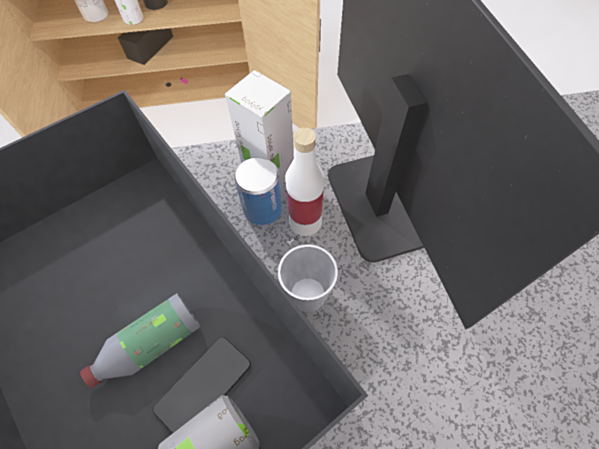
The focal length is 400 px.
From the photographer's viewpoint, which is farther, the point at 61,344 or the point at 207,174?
the point at 207,174

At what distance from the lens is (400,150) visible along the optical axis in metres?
0.574

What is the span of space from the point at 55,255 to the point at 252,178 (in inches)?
14.86

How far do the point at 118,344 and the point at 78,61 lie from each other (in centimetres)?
153.3

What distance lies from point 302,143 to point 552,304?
503 mm

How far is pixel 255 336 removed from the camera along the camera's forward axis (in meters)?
0.636

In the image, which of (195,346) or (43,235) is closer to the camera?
(195,346)

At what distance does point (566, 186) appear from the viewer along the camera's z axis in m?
0.320

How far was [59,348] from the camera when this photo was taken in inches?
24.96

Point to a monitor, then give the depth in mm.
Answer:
(463, 143), 448 mm

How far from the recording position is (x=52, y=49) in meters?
1.635

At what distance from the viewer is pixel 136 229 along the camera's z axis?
2.419 ft

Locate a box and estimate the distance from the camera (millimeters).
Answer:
(262, 121), 607 millimeters

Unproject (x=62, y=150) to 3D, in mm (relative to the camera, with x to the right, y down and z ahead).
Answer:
(-391, -121, 678)

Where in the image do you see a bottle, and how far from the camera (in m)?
[142, 341], 0.575 m

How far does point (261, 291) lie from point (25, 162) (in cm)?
42.5

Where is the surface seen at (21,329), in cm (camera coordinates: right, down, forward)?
(-44.3, 16.8, 65.1)

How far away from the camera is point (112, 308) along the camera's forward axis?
0.665m

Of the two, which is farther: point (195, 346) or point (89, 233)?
point (89, 233)

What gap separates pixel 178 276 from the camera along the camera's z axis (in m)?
0.690
